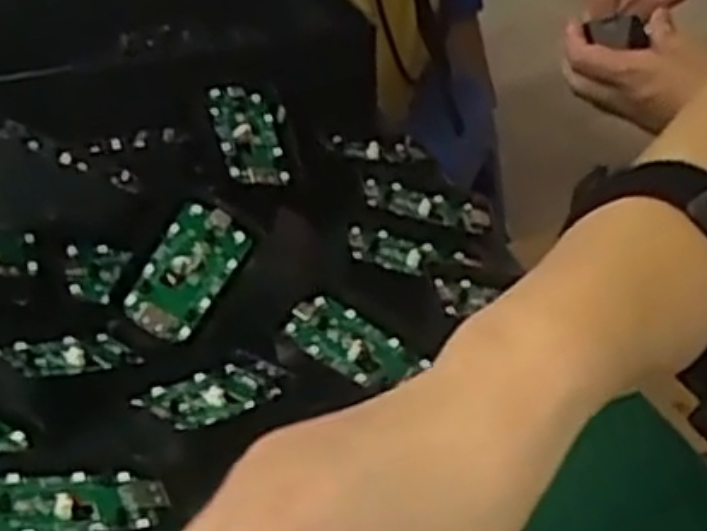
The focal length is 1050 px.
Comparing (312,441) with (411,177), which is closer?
(312,441)

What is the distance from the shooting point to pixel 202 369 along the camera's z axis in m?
0.42

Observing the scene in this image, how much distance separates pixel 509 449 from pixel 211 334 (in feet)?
0.61

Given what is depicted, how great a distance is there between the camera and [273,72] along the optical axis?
1.753 ft

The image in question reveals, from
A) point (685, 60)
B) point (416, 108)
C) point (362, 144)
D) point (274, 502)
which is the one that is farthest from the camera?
point (416, 108)

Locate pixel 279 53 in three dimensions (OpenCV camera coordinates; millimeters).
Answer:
(-36, -104, 539)

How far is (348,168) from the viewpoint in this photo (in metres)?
0.52

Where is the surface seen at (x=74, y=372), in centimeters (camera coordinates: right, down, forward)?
(-10.8, 4.2, 41.3)

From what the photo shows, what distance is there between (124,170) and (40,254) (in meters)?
0.05

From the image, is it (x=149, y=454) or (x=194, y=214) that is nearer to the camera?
(x=149, y=454)

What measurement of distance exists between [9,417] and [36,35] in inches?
13.30

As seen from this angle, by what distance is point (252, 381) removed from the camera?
41.3cm

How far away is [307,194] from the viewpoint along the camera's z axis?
1.625ft

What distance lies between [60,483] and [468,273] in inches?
7.54

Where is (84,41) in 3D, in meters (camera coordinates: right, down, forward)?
(-0.163, -0.134, 0.664)

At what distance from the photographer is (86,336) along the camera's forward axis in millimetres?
434

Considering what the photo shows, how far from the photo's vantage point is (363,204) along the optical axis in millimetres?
500

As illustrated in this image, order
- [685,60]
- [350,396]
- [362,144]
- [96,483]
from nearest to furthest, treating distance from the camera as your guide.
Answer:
[96,483]
[350,396]
[362,144]
[685,60]

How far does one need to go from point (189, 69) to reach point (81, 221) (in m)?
0.11

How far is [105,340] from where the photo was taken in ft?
1.45

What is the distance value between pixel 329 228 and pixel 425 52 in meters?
0.72

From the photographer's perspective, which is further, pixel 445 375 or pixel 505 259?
pixel 505 259

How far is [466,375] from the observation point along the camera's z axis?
11.52 inches
